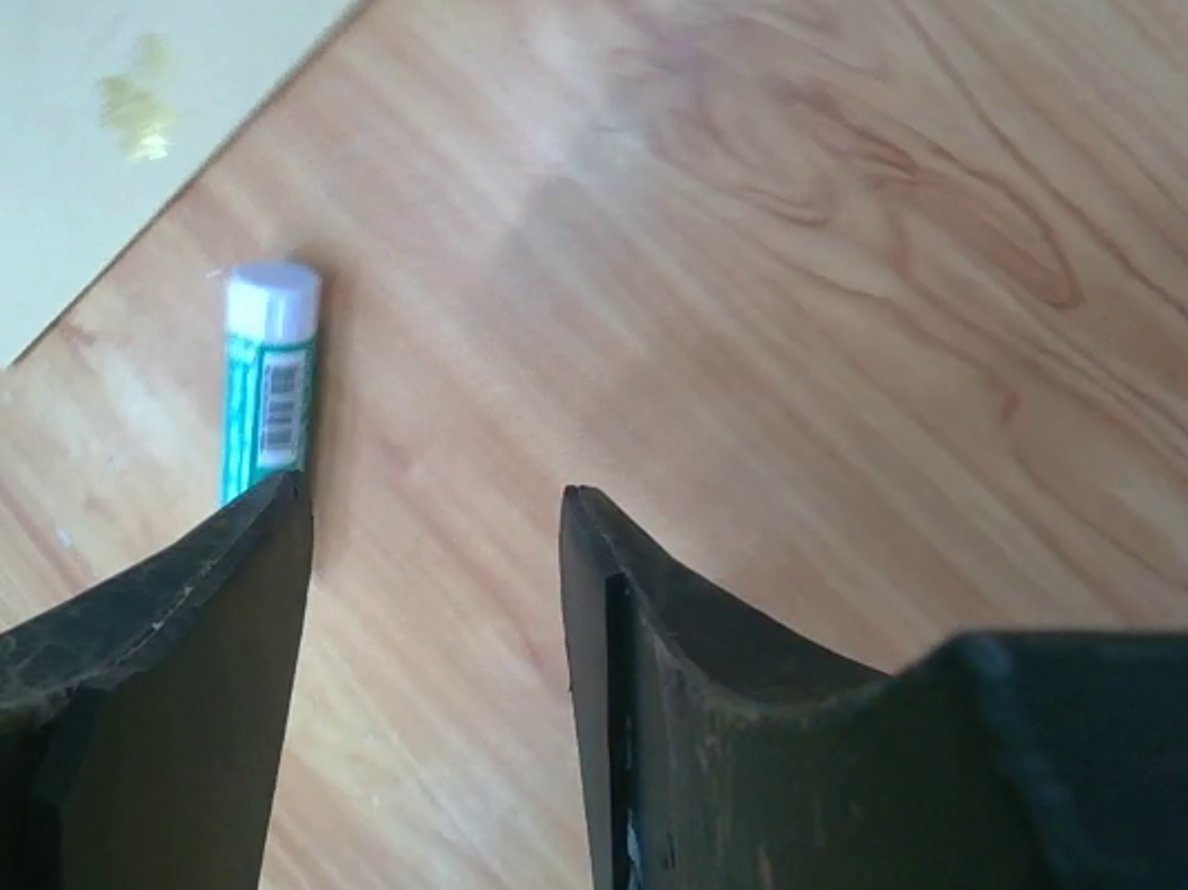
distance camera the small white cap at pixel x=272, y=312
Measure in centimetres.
20.5 cm
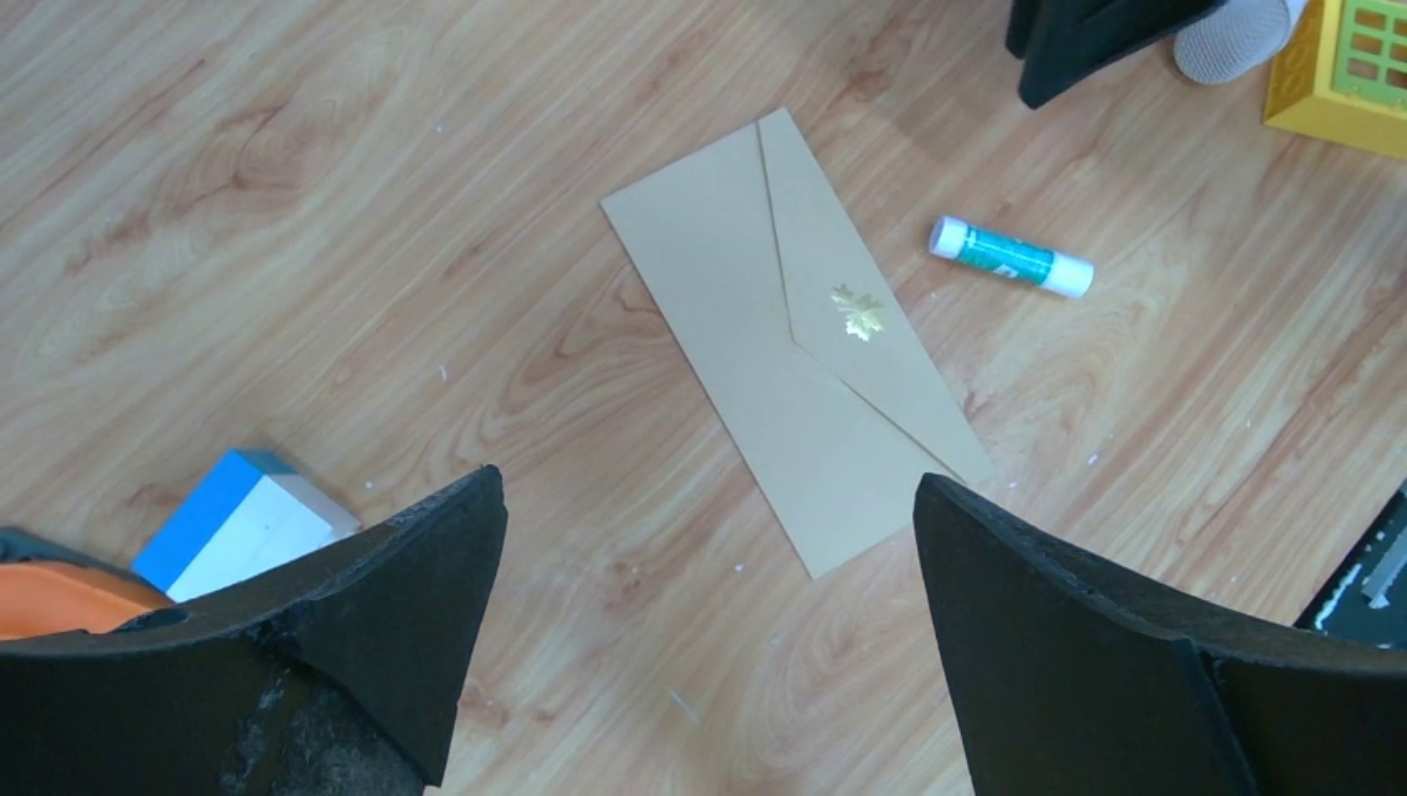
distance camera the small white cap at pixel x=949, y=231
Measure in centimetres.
36.1 cm
